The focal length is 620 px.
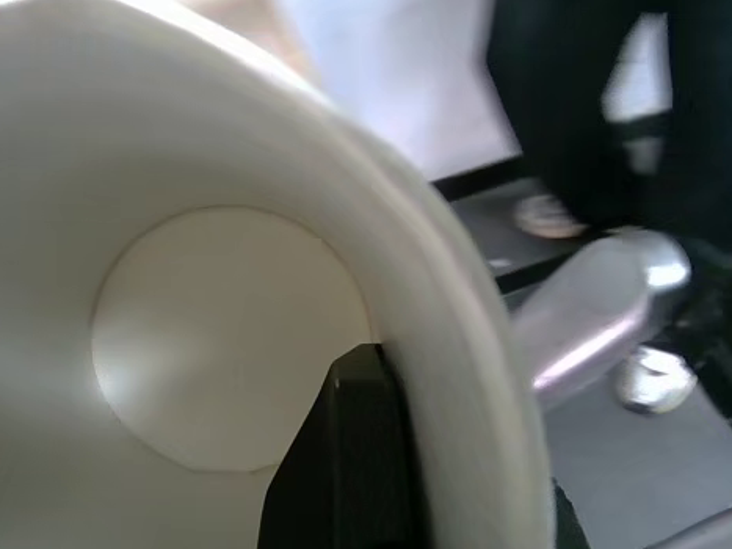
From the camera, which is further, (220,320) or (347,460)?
(220,320)

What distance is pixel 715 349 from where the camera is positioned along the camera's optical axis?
41.1cm

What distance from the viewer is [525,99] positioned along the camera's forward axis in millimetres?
911

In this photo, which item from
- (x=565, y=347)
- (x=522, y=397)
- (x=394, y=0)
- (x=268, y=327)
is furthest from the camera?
(x=394, y=0)

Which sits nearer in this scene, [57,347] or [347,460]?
[347,460]

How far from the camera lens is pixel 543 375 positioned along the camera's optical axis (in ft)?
1.70

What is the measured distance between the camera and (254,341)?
0.380 feet

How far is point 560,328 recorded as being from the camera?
49.7 cm

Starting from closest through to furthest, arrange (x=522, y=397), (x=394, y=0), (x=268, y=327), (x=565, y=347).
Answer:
(x=522, y=397), (x=268, y=327), (x=565, y=347), (x=394, y=0)

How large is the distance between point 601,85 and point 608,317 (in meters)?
0.54

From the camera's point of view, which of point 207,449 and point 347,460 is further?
point 207,449

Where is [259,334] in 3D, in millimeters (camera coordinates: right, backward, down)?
(-20, -115, 12)

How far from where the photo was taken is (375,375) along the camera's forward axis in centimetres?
7.7

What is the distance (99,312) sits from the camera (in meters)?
0.13

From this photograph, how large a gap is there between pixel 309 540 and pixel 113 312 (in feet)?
0.27

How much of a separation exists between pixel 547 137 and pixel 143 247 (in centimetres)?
89.9

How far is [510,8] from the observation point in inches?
34.10

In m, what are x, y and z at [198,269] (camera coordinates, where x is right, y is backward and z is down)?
(-0.033, -0.119, -0.001)

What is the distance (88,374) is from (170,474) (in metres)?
0.03

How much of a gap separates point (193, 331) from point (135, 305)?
14 mm

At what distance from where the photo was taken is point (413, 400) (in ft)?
0.23

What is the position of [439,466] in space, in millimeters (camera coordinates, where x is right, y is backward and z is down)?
(8, -64, 20)

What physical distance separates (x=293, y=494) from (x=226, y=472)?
5.8 centimetres
